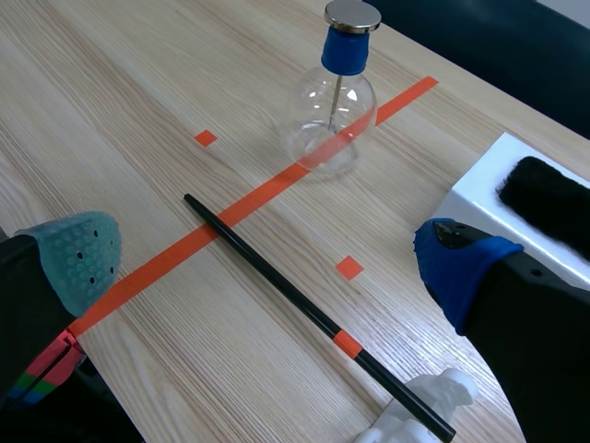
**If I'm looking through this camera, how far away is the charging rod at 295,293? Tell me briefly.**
The depth of the charging rod at 295,293 is 29.8 cm.

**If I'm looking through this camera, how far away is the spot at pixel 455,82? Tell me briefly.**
The depth of the spot at pixel 455,82 is 51.0 cm.

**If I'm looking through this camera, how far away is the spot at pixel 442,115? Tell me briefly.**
The depth of the spot at pixel 442,115 is 46.8 cm.

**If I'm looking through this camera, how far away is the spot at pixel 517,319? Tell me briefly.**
The depth of the spot at pixel 517,319 is 7.3 cm.

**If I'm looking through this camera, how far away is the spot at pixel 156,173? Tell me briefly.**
The depth of the spot at pixel 156,173 is 37.0 cm.

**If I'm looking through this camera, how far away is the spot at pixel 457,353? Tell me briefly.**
The depth of the spot at pixel 457,353 is 30.1 cm.

